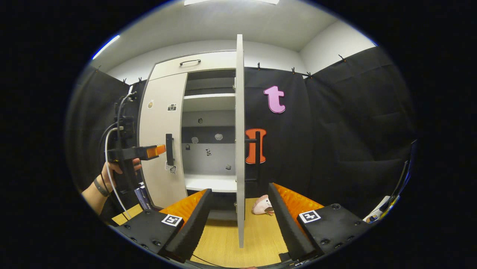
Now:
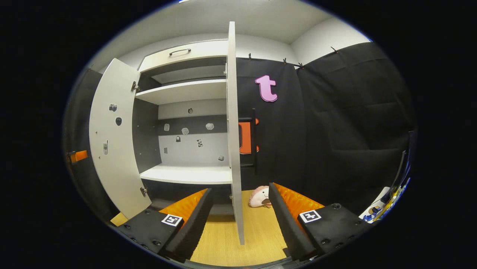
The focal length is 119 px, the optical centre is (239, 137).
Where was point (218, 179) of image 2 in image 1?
[224, 188]
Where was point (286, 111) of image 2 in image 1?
[293, 123]
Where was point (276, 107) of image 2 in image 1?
[284, 119]
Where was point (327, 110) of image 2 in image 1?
[333, 121]
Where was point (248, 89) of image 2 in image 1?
[256, 100]
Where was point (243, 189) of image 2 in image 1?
[247, 196]
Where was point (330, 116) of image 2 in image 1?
[337, 128]
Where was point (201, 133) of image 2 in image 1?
[210, 142]
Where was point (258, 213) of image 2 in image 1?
[260, 220]
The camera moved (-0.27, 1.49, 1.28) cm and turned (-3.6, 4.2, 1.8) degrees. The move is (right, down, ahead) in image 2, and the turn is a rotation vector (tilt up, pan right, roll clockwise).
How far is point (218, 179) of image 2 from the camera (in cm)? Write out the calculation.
Match in image 1: (224, 188)
Lens distortion: too large to triangulate
Estimated depth ≈ 25.6 cm
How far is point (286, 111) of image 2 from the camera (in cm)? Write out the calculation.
Match in image 1: (293, 123)
Lens distortion: too large to triangulate
Estimated depth ≈ 45.2 cm
